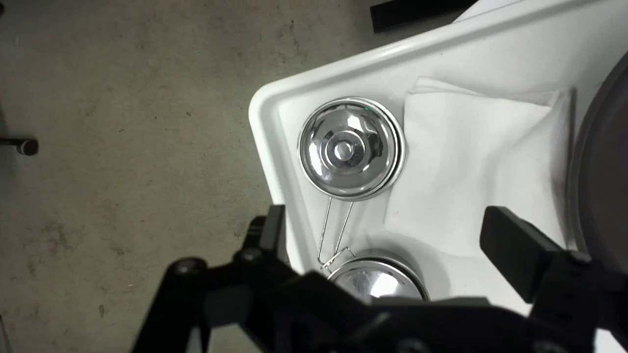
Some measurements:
If you measured straight from pixel (201, 14) to pixel (116, 264) with a ruler, what would you get? Approximately 1.02 meters
Give the depth of pixel (168, 85) relative to the camera. Approximately 1.27 meters
Straight-line distance, pixel (102, 126) to pixel (21, 95)? Approximately 0.40 meters
is pixel (21, 95) further away than 3 meters from cam Nope
How far off is pixel (116, 264) from whoever took this picture? Approximately 1.45 meters
Give an estimate of the distance between pixel (32, 85) and pixel (483, 123). Approximately 1.70 meters
